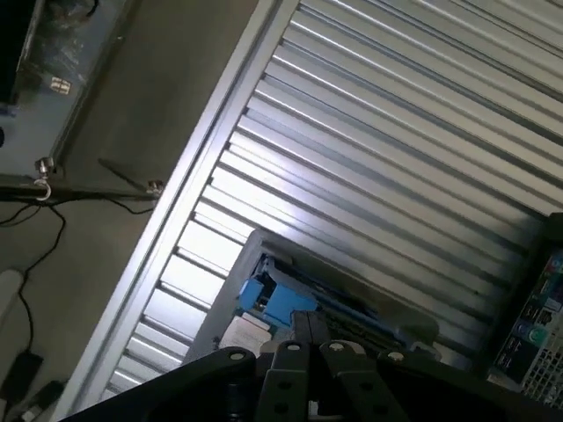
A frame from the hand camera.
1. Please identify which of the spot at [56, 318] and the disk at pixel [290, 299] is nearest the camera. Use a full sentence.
In this photo, of the spot at [56, 318] and the disk at pixel [290, 299], the one closer to the camera is the disk at pixel [290, 299].
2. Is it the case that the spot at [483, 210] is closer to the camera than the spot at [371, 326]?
no
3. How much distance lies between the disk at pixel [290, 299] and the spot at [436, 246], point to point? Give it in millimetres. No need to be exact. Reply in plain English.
Straight-line distance, the disk at pixel [290, 299] to the spot at [436, 246]: 221mm.
